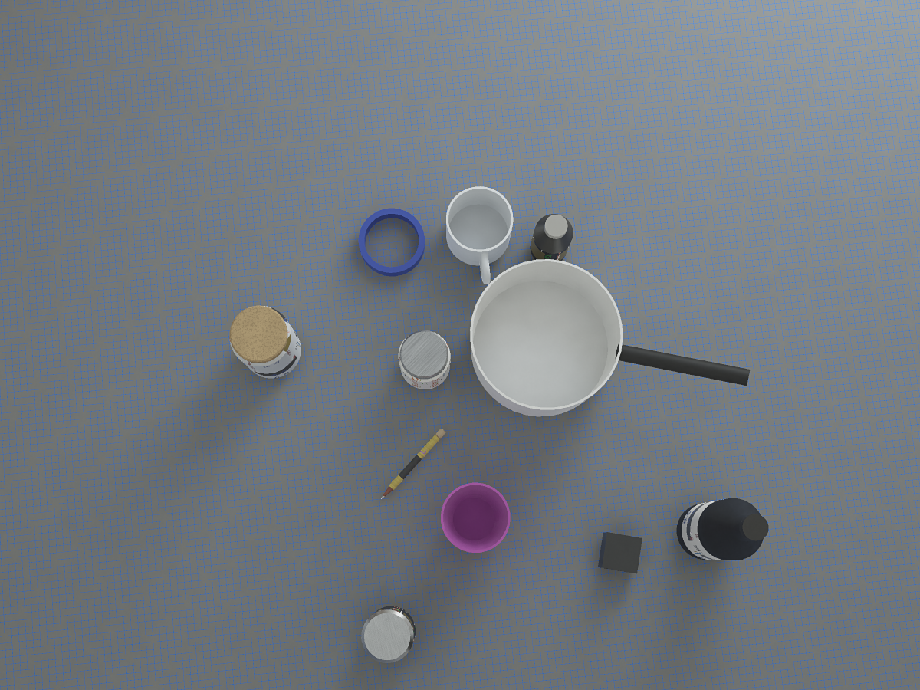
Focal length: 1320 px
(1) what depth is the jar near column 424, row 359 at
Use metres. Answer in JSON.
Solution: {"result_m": 1.73}
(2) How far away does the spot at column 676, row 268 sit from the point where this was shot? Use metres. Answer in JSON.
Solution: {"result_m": 1.86}
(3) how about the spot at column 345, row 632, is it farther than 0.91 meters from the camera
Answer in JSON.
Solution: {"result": true}
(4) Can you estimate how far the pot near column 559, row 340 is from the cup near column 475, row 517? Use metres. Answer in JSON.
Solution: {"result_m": 0.27}
